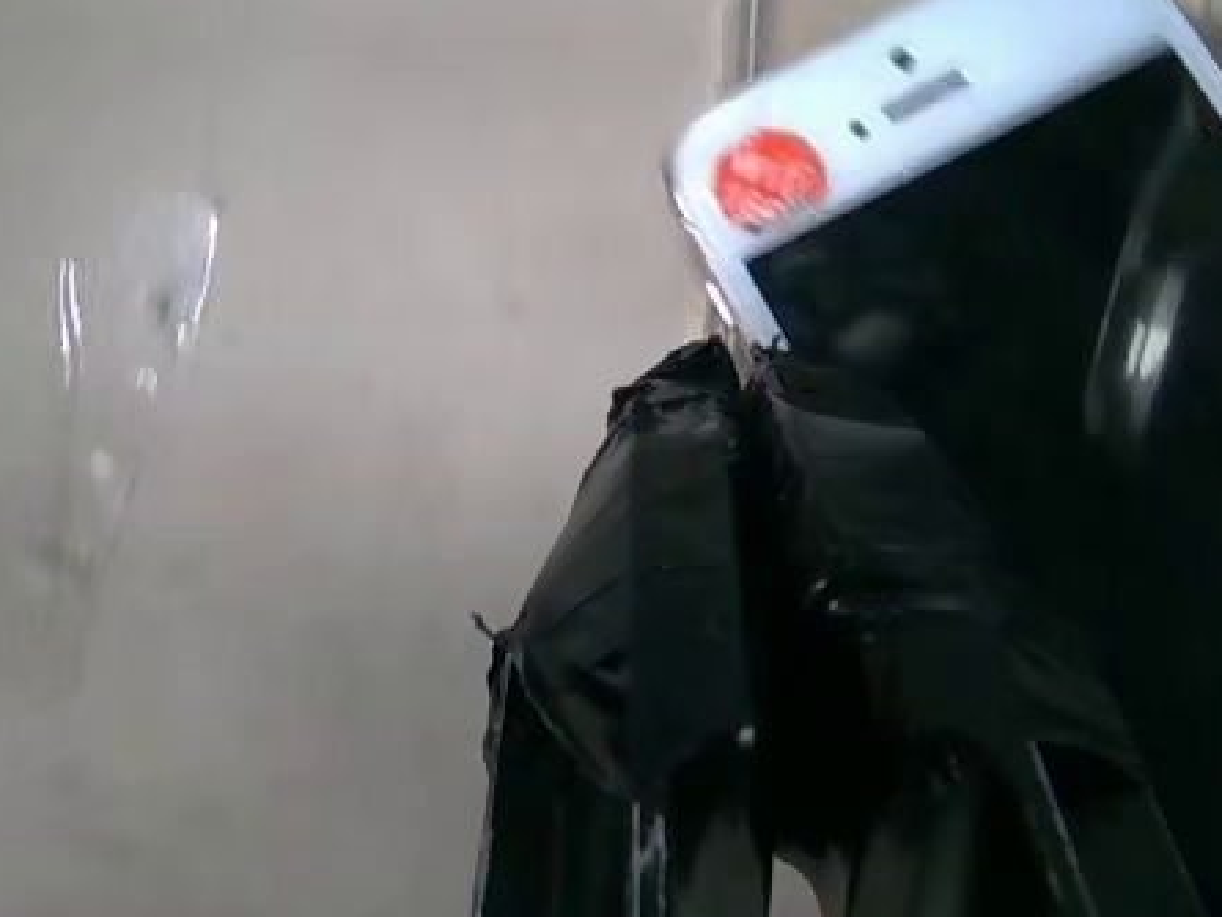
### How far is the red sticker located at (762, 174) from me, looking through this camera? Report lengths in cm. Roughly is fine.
11

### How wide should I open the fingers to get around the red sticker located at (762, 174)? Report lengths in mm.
11

